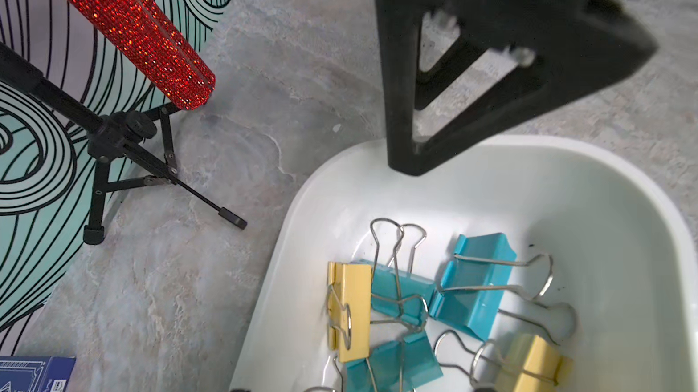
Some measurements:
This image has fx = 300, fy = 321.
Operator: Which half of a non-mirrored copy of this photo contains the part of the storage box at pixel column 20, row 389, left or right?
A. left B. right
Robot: A
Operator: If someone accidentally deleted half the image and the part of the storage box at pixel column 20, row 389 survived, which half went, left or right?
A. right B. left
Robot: A
